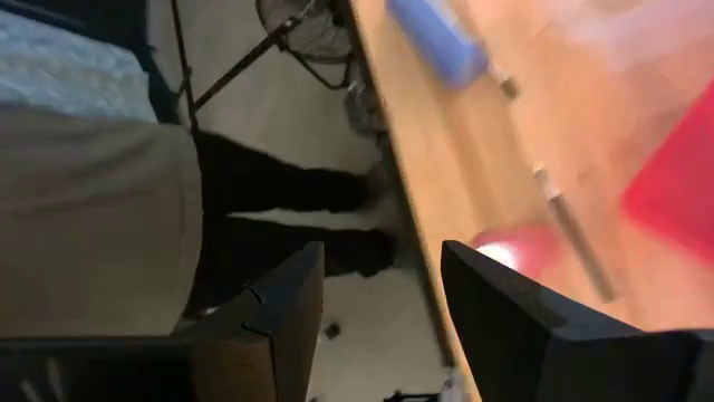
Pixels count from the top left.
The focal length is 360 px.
Q1. Would the hand remain short of the pink bottle at column 508, row 251 following a 58 mm forward move along its axis? Yes or no?
A1. yes

Q2. What side-to-side motion aligns the claw with the pink bottle at column 508, row 251? I need it in millimeters. A rough figure will do. Leave out the unit. Count right as positive.
A2. +94

